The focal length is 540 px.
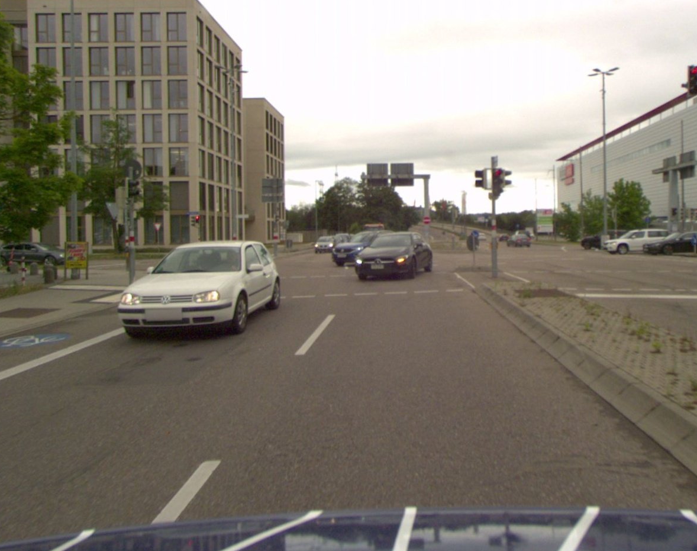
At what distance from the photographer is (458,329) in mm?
8553

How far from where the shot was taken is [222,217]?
66.3 metres

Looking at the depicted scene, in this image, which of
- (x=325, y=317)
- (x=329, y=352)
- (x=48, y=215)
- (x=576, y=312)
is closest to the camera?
(x=329, y=352)

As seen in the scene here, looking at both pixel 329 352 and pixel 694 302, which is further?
pixel 694 302

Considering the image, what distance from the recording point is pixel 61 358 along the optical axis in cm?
834

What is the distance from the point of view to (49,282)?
1765 cm

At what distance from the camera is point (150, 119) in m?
58.3

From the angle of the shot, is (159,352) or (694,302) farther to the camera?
(694,302)

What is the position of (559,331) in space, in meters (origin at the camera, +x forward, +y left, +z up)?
(7.12, -2.91, -0.76)

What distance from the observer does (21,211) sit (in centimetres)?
1632

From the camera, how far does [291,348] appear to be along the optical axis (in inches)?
317

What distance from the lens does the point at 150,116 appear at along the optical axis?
58261mm

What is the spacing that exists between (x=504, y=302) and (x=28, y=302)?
37.4 feet

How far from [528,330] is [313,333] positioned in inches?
137

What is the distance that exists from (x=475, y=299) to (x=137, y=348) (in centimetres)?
667

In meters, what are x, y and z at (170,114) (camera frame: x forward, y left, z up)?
(57.54, 18.06, 16.84)

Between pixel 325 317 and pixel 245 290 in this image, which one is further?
pixel 325 317

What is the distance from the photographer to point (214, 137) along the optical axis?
62749 millimetres

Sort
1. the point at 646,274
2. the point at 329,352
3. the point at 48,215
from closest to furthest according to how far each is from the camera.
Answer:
the point at 329,352 → the point at 48,215 → the point at 646,274

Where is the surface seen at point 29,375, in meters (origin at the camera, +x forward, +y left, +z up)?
(7.42, 3.94, -1.23)

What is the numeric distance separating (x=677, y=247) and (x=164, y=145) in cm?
4899

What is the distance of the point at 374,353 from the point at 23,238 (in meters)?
11.7

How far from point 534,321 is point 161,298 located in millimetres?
5504
